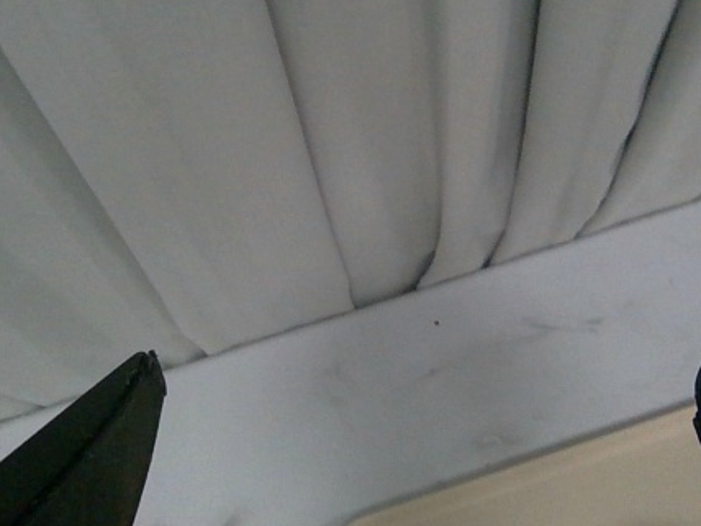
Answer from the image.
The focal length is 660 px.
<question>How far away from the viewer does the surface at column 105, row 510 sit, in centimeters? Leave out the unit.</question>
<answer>8.5</answer>
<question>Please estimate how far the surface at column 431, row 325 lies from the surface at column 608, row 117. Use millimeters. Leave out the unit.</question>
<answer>190</answer>
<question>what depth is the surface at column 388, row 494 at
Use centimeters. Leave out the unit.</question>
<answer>40.1</answer>
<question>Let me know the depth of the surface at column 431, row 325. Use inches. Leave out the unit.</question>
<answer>18.8</answer>
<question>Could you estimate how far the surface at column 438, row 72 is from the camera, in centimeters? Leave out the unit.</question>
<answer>31.5</answer>
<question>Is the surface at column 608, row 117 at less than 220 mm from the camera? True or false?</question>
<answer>False.</answer>
